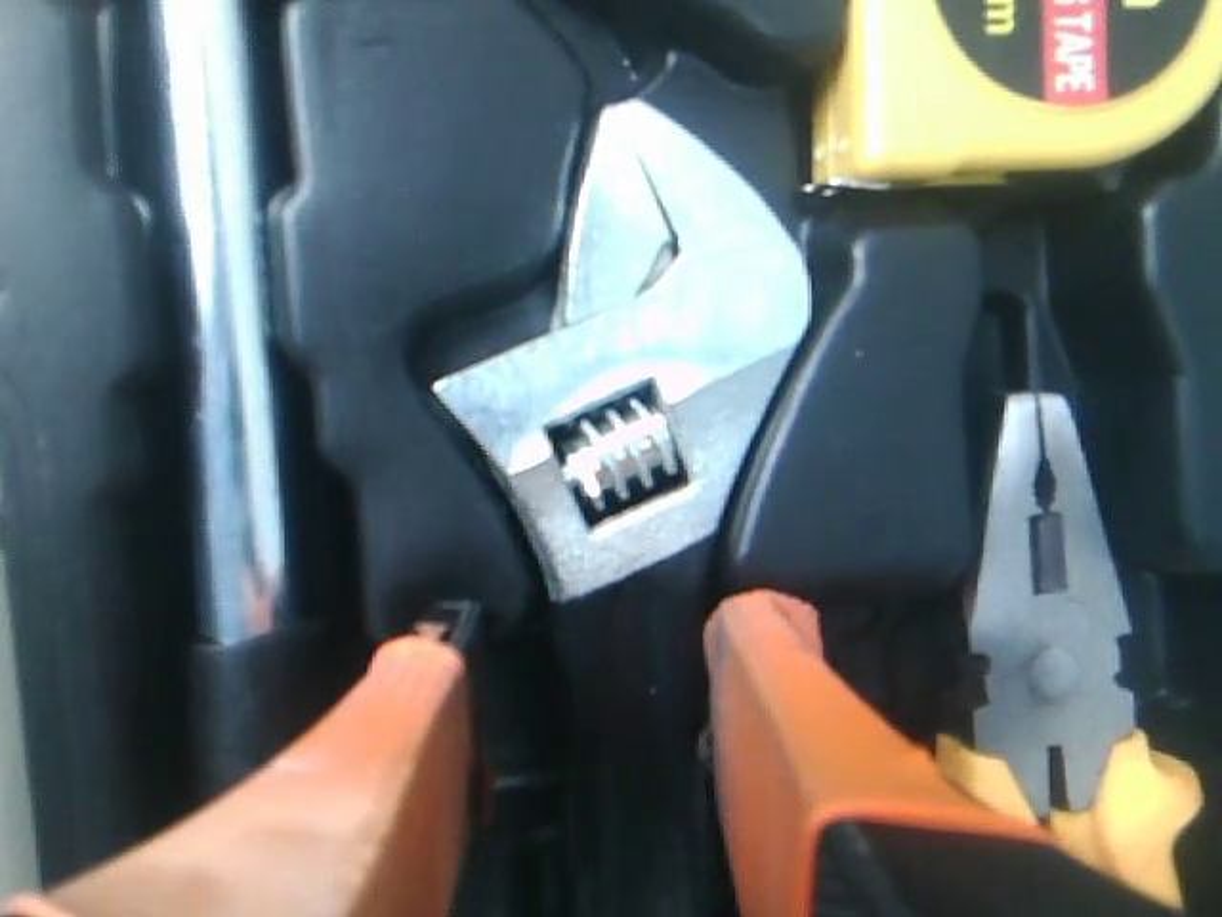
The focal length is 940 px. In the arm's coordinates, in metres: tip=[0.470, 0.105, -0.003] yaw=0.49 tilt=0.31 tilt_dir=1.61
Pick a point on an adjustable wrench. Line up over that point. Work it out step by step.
Adjustable wrench: pixel (629, 440)
Spot straight below the gripper: (604, 668)
Offset right in the picture ~ 0.002 m
Offset up in the picture ~ 0.029 m
Picture right, in the arm's axes = (cos(yaw), sin(yaw)) = (cos(0.49), sin(0.49)) = (0.882, 0.471)
Picture up, in the arm's axes = (-sin(yaw), cos(yaw)) = (-0.471, 0.882)
Move = offset right * picture right + offset up * picture up = 0.002 * (0.882, 0.471) + 0.029 * (-0.471, 0.882) = (-0.012, 0.027) m
Goal = tip + move = (0.470, 0.105) + (-0.012, 0.027) = (0.458, 0.132) m
Distance to move = sqrt((-0.012)**2 + 0.027**2) = 0.030 m
Already lined up (within 0.02 m)? 0.030 >= 0.02, so no
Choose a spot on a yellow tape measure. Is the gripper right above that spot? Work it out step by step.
Yellow tape measure: pixel (1012, 77)
Spot straight below the gripper: (604, 668)
Offset right in the picture ~ 0.046 m
Offset up in the picture ~ 0.074 m
Picture right, in the arm's axes = (cos(yaw), sin(yaw)) = (cos(0.49), sin(0.49)) = (0.882, 0.471)
Picture up, in the arm's axes = (-sin(yaw), cos(yaw)) = (-0.471, 0.882)
Move = offset right * picture right + offset up * picture up = 0.046 * (0.882, 0.471) + 0.074 * (-0.471, 0.882) = (0.006, 0.087) m
Goal = tip + move = (0.470, 0.105) + (0.006, 0.087) = (0.476, 0.192) m
Distance to move = sqrt(0.006**2 + 0.087**2) = 0.087 m
Lined up (within 0.02 m)? 0.087 >= 0.02, so no
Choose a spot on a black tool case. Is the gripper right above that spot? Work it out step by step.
Black tool case: pixel (382, 230)
Spot straight below the gripper: (604, 668)
Offset right in the picture ~ -0.027 m
Offset up in the picture ~ 0.054 m
Picture right, in the arm's axes = (cos(yaw), sin(yaw)) = (cos(0.49), sin(0.49)) = (0.882, 0.471)
Picture up, in the arm's axes = (-sin(yaw), cos(yaw)) = (-0.471, 0.882)
Move = offset right * picture right + offset up * picture up = -0.027 * (0.882, 0.471) + 0.054 * (-0.471, 0.882) = (-0.049, 0.035) m
Goal = tip + move = (0.470, 0.105) + (-0.049, 0.035) = (0.421, 0.140) m
Distance to move = sqrt((-0.049)**2 + 0.035**2) = 0.060 m
Lined up (within 0.02 m)? 0.060 >= 0.02, so no
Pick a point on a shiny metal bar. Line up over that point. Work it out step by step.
Shiny metal bar: pixel (210, 327)
Spot straight below the gripper: (604, 668)
Offset right in the picture ~ -0.045 m
Offset up in the picture ~ 0.042 m
Picture right, in the arm's axes = (cos(yaw), sin(yaw)) = (cos(0.49), sin(0.49)) = (0.882, 0.471)
Picture up, in the arm's axes = (-sin(yaw), cos(yaw)) = (-0.471, 0.882)
Move = offset right * picture right + offset up * picture up = -0.045 * (0.882, 0.471) + 0.042 * (-0.471, 0.882) = (-0.059, 0.016) m
Goal = tip + move = (0.470, 0.105) + (-0.059, 0.016) = (0.411, 0.121) m
Distance to move = sqrt((-0.059)**2 + 0.016**2) = 0.061 m
Already lined up (within 0.02 m)? 0.061 >= 0.02, so no
